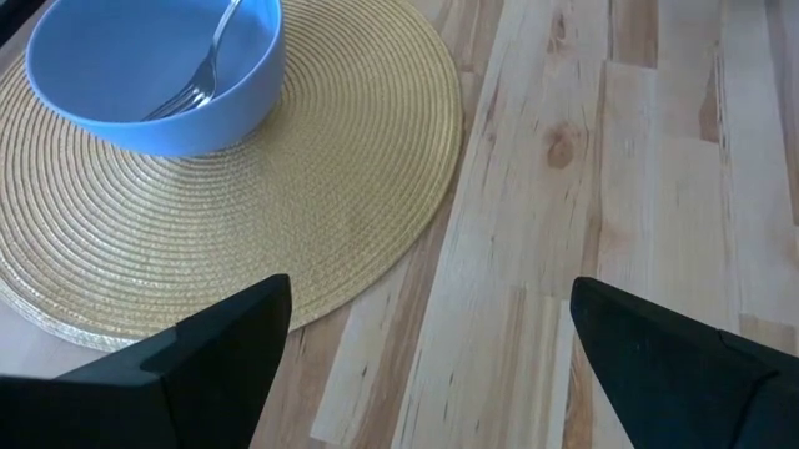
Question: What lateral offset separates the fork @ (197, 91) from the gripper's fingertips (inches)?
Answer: 6.5 in to the left

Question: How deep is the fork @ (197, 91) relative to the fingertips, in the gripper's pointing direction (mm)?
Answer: about 223 mm

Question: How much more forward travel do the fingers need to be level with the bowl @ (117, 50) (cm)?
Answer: about 20.8 cm

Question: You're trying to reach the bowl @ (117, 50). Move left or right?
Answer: left

